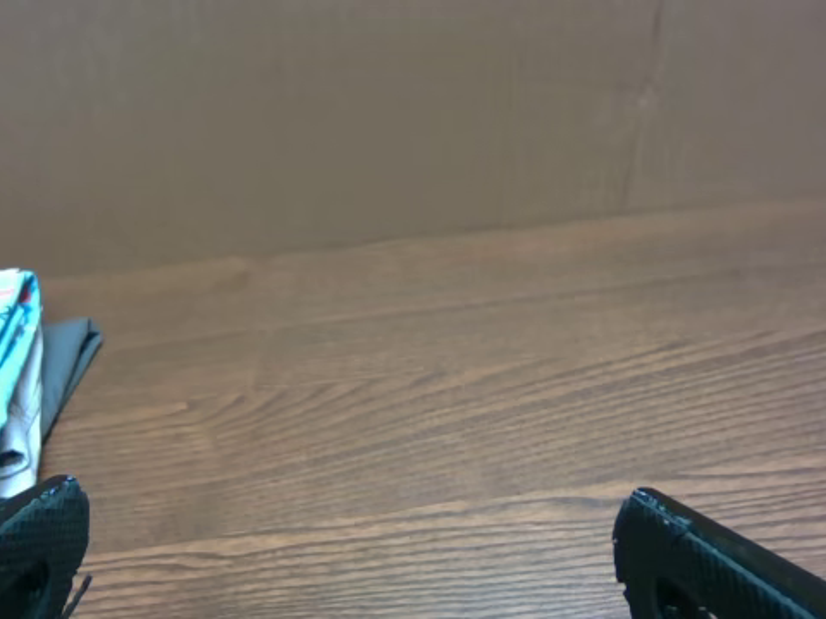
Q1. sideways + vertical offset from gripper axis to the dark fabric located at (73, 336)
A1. left: 22.5 cm; down: 13.9 cm

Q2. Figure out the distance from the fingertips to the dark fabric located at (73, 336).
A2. 41.1 cm

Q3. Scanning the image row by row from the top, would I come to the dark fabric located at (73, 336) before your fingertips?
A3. yes

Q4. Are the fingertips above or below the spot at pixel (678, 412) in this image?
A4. below

